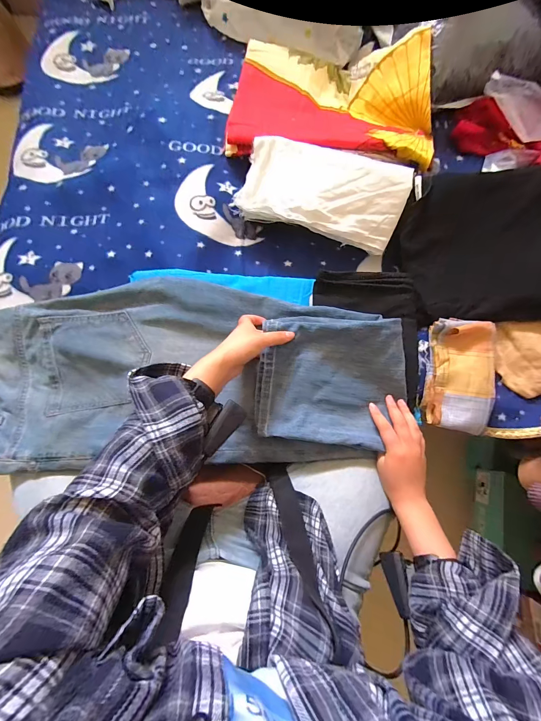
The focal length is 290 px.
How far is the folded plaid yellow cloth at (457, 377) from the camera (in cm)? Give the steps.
Edge pixels: (467, 322), (454, 430)
Physical size ≈ 17.7 cm
Size in the image = sqrt((467 - 454)^2 + (430 - 322)^2) = 109 px
Distance from the camera = focal length * physical size / size in the image = 290 * 17.7 / 109 = 47.1 cm
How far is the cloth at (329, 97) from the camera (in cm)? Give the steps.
Edge pixels: (232, 101), (431, 100)
Physical size ≈ 38.1 cm
Size in the image = sqrt((431 - 232)^2 + (101 - 100)^2) = 199 px
Distance from the camera = focal length * physical size / size in the image = 290 * 38.1 / 199 = 55.5 cm
